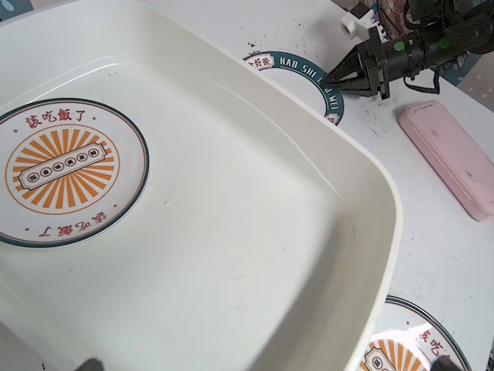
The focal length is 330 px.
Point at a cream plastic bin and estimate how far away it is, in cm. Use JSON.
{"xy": [224, 296], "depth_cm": 34.5}
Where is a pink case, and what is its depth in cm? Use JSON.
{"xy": [453, 154], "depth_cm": 51.1}
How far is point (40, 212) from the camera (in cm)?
33.6
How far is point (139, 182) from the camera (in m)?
0.371
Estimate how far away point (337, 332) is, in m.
0.310
